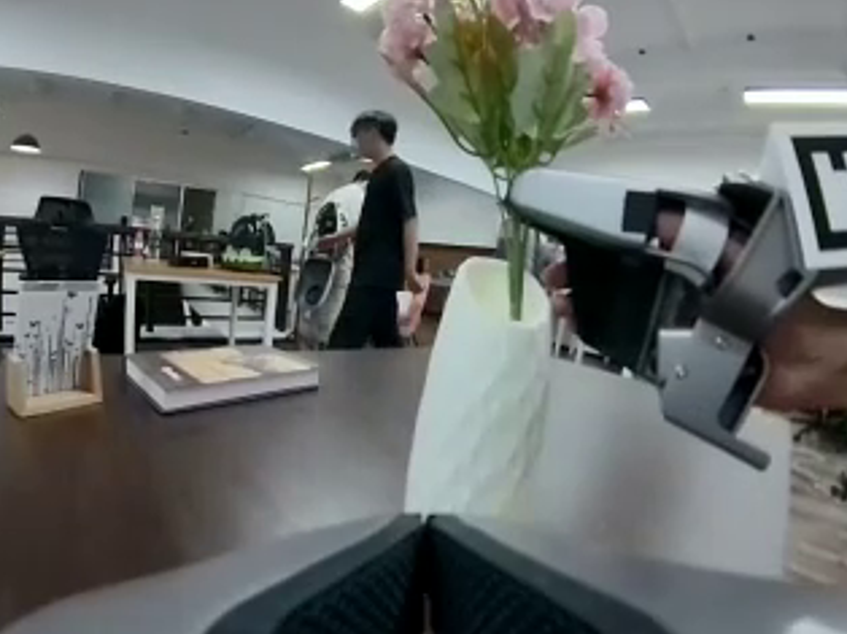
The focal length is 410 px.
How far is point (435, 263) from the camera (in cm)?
636.5
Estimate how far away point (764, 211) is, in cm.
14.0
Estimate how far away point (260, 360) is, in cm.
58.5
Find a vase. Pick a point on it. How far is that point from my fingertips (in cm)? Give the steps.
Where the fingertips would meet: pixel (442, 499), depth ~ 11.0 cm
Vase: pixel (486, 392), depth ~ 19.6 cm
Forward = object depth - fingertip depth = 19.6 - 11.0 = 8.6 cm
Right of the fingertips ~ 2.7 cm
Down from the fingertips ~ -1.4 cm
Total distance = sqrt(forward**2 + right**2 + down**2) = sqrt(8.6**2 + 2.7**2 + (-1.4)**2) = 9.1 cm
